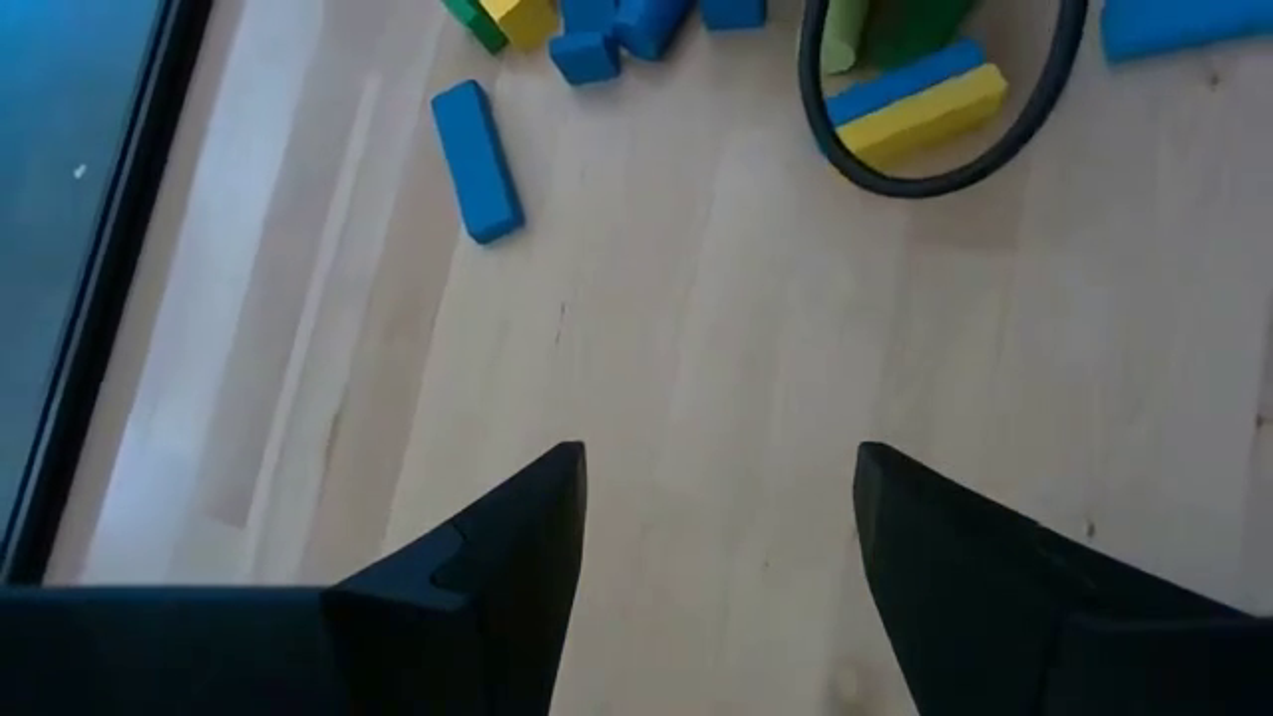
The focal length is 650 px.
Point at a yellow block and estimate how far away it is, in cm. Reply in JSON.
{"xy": [951, 108], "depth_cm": 27.7}
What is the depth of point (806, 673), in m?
0.282
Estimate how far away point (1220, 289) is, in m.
0.261
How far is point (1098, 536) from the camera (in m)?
0.260
